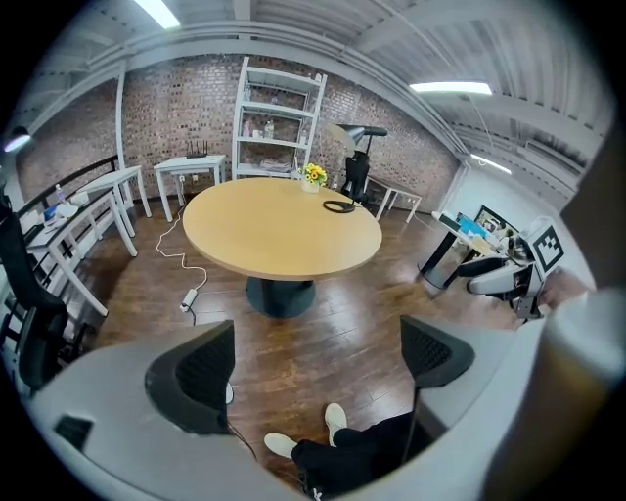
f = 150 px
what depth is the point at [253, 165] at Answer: ~237.6 centimeters
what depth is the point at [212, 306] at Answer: ~103.6 centimeters
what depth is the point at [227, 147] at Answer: ~223.9 centimeters
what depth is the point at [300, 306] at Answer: ~123.7 centimeters
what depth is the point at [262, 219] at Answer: ~65.3 centimeters
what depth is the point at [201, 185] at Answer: ~252.0 centimeters
